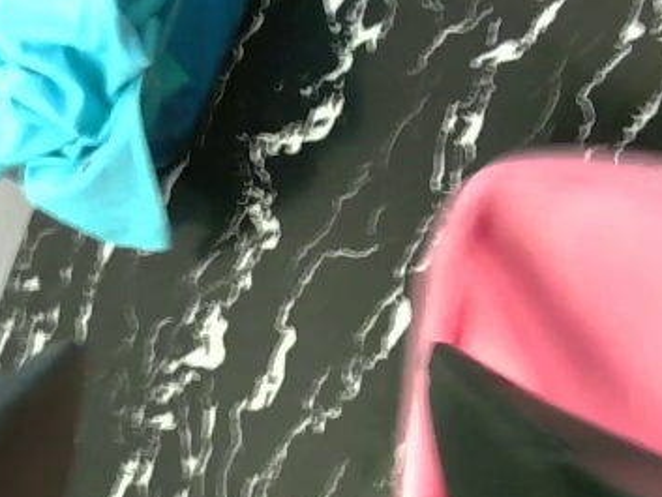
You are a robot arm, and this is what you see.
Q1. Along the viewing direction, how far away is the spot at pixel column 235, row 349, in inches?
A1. Around 17.0 inches.

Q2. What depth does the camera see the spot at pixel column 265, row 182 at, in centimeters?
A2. Maybe 43.5 centimeters.

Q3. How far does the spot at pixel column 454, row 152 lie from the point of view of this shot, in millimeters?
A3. Around 366 millimeters.

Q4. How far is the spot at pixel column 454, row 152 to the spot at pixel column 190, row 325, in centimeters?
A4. My estimate is 19.8 centimeters.

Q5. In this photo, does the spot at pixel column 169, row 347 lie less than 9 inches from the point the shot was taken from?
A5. No.

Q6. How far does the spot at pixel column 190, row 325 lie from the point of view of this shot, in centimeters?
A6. Close to 45.7 centimeters.

